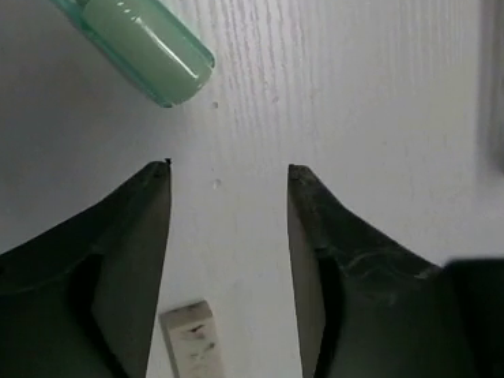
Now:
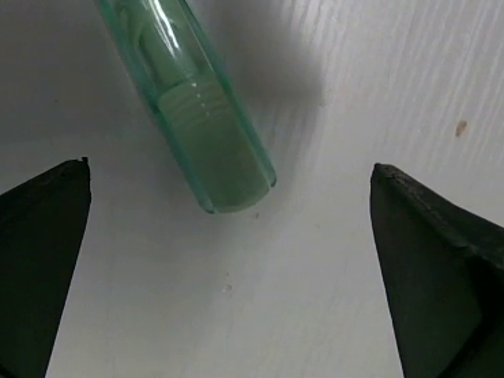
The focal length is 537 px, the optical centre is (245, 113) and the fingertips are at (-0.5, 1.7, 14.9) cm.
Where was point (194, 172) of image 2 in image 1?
[137, 71]
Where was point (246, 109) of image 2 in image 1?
out of view
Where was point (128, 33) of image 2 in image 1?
out of view
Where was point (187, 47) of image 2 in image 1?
out of view
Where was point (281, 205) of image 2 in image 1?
[233, 87]
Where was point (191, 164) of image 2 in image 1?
[132, 63]
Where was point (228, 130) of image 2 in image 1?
[152, 23]
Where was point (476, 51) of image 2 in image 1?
out of view
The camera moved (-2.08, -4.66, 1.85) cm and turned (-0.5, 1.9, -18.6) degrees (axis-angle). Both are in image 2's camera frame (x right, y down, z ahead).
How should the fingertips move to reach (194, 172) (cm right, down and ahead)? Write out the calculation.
In image 1: (137, 71)
Lens distortion: small
With the camera's turn undone = (137, 71) rotated by (0.5, -1.9, 18.6) degrees = (139, 31)
Shift in y = 31 − 172 = -141 px
Pixels from centre = 31 − 113 = -82 px
Depth = (focal length × move down − pixels from centre × move ahead) ÷ shift = (537 × (-4.66) − (-82) × 1.85) ÷ (-141) = (-2502.42 − (-151.7)) ÷ (-141) = -2350.72 ÷ (-141) = 16.7 cm
Right of the camera = (x − centre x) × depth ÷ focal length = (194 − 245) × 16.7 ÷ 537 = -1.6 cm
Down from the camera = (y − centre y) × depth ÷ focal length = (172 − 113) × 16.7 ÷ 537 = 1.8 cm
From the fingertips = (right, down, depth) − fingertips = (-1.6, 1.8, 16.7) − (-0.5, 1.7, 14.9) = (-1.1, 0.1, 1.8) cm
Between the fingers? maybe
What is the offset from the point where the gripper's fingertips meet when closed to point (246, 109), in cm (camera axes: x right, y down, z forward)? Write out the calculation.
In image 1: out of view, so can't triangulate
Estimated depth ≈ 17.4 cm
Right of the camera = (x − centre x) × depth ÷ focal length = (246 − 245) × 17.4 ÷ 537 = 0.0 cm
Down from the camera = (y − centre y) × depth ÷ focal length = (109 − 113) × 17.4 ÷ 537 = -0.1 cm
From the fingertips = (right, down, depth) − fingertips = (0.0, -0.1, 17.4) − (-0.5, 1.7, 14.9) = (0.5, -1.8, 2.5) cm
Between the fingers? no
